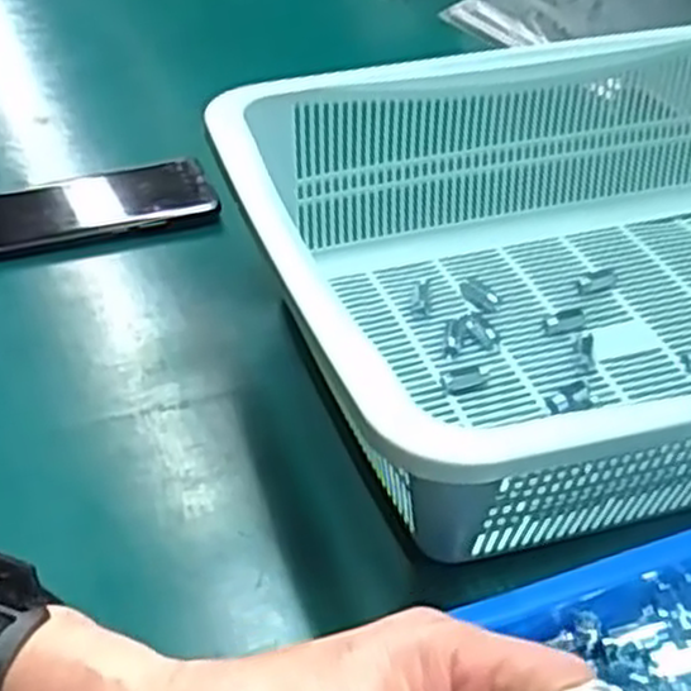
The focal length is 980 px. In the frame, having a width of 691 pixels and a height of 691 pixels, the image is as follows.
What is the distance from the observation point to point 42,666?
283mm

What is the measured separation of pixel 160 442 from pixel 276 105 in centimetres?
21.0

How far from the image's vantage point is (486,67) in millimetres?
623

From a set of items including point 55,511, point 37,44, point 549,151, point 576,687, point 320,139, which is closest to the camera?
point 576,687

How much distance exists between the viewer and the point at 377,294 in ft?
2.036

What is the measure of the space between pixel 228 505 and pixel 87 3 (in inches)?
40.41

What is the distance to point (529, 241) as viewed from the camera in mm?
674

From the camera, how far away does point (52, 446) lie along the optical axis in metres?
0.516

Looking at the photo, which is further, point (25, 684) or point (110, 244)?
point (110, 244)

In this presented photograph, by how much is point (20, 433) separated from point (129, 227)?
0.646 ft

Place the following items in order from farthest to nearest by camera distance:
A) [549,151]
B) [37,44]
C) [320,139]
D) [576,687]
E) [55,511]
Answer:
1. [37,44]
2. [549,151]
3. [320,139]
4. [55,511]
5. [576,687]

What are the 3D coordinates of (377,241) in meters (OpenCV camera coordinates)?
(0.021, -0.068, 0.649)

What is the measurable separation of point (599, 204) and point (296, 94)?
23.9 cm

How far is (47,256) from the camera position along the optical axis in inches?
25.46

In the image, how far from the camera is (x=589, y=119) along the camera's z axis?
667mm

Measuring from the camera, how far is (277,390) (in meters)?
0.555

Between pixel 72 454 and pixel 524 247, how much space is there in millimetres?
334

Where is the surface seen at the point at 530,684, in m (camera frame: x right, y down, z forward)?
(0.053, 0.098, 0.281)

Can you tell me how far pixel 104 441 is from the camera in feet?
1.695

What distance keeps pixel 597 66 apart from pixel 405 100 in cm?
13.6

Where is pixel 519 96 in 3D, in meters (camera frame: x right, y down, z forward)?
(0.110, -0.158, 0.640)

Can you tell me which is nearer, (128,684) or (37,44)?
(128,684)
